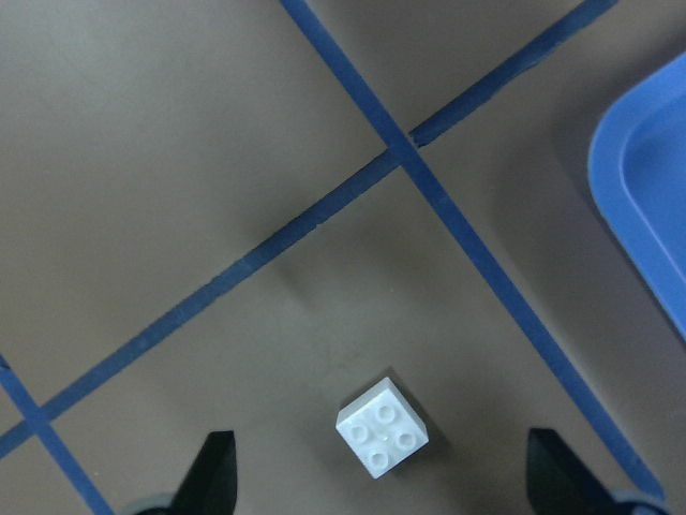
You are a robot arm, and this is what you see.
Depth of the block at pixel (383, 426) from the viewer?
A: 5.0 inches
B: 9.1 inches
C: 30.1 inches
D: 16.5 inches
B
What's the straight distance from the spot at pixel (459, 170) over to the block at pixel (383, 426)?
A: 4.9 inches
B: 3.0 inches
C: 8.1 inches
A
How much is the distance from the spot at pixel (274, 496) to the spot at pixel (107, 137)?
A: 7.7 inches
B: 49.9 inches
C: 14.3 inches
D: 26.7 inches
A
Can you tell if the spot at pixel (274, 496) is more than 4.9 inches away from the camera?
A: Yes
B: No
A
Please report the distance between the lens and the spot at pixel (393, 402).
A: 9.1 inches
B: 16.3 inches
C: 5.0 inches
A
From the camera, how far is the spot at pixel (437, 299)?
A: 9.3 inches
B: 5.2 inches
A
